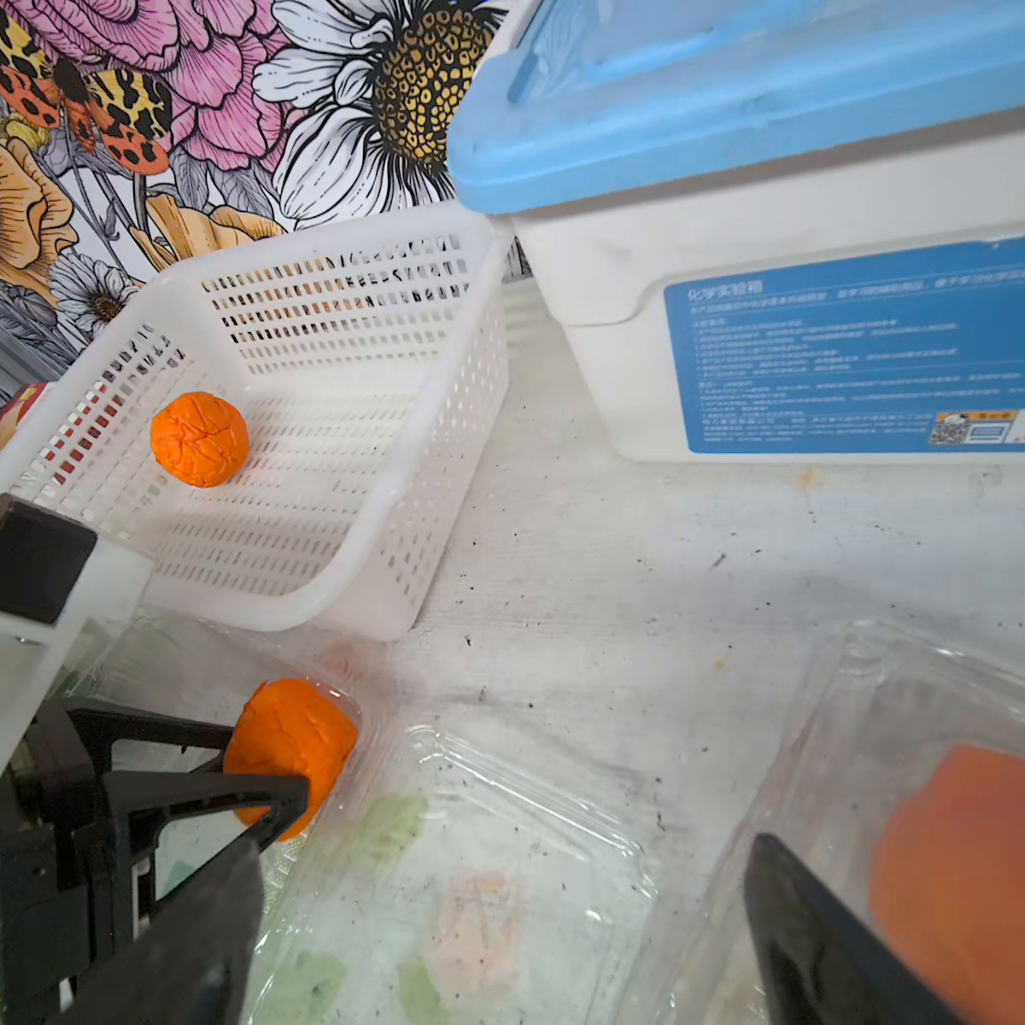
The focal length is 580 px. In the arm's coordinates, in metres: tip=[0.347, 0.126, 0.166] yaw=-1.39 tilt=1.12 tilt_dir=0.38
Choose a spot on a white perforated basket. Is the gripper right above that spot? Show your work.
White perforated basket: at (339, 325)
Where the gripper would land: (657, 924)
Error right in the picture ≈ -0.186 m
Error up in the picture ≈ 0.371 m
Picture right, in the arm's axes = (cos(yaw), sin(yaw)) = (cos(-1.39), sin(-1.39)) = (0.180, -0.984)
Picture up, in the arm's axes = (-sin(yaw), cos(yaw)) = (0.984, 0.180)
Move = error right × picture right + error up × picture up = -0.186 × (0.180, -0.984) + 0.371 × (0.984, 0.180) = (0.332, 0.250) m
Target = tip + move = (0.347, 0.126) + (0.332, 0.250) = (0.679, 0.376) m
Length of the move = √(0.332² + 0.250²) = 0.416 m
Lined up (within 0.02 m)? 0.416 ≥ 0.02, so no
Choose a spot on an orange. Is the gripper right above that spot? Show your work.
Orange: at (197, 432)
Where the gripper would land: (657, 924)
Error right in the picture ≈ -0.292 m
Error up in the picture ≈ 0.293 m
Picture right, in the arm's axes = (cos(yaw), sin(yaw)) = (cos(-1.39), sin(-1.39)) = (0.180, -0.984)
Picture up, in the arm's axes = (-sin(yaw), cos(yaw)) = (0.984, 0.180)
Move = error right × picture right + error up × picture up = -0.292 × (0.180, -0.984) + 0.293 × (0.984, 0.180) = (0.236, 0.340) m
Target = tip + move = (0.347, 0.126) + (0.236, 0.340) = (0.583, 0.466) m
Length of the move = √(0.236² + 0.340²) = 0.414 m
Lined up (within 0.02 m)? 0.414 ≥ 0.02, so no
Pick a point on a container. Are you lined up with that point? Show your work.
Container: at (886, 229)
Where the gripper would land: (657, 924)
Error right in the picture ≈ 0.116 m
Error up in the picture ≈ 0.170 m
Picture right, in the arm's axes = (cos(yaw), sin(yaw)) = (cos(-1.39), sin(-1.39)) = (0.180, -0.984)
Picture up, in the arm's axes = (-sin(yaw), cos(yaw)) = (0.984, 0.180)
Move = error right × picture right + error up × picture up = 0.116 × (0.180, -0.984) + 0.170 × (0.984, 0.180) = (0.188, -0.084) m
Target = tip + move = (0.347, 0.126) + (0.188, -0.084) = (0.535, 0.042) m
Length of the move = √(0.188² + (-0.084)²) = 0.206 m
Lined up (within 0.02 m)? 0.206 ≥ 0.02, so no
